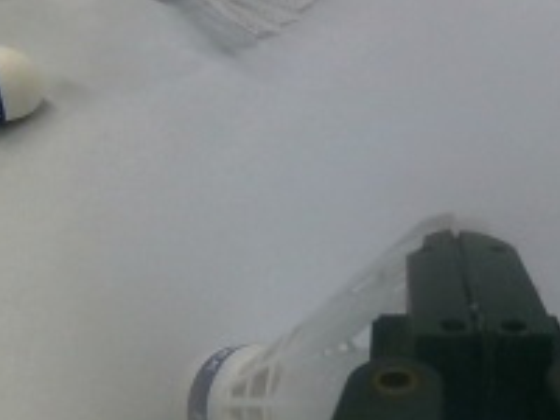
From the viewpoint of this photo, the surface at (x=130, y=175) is 0.22m away.
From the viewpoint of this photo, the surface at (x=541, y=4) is 0.25m away.
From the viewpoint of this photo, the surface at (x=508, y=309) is 0.08m away.
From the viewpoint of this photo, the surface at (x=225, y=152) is 0.22m away.
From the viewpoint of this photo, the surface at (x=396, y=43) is 0.25m away.
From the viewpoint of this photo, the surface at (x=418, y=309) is 0.08m away.
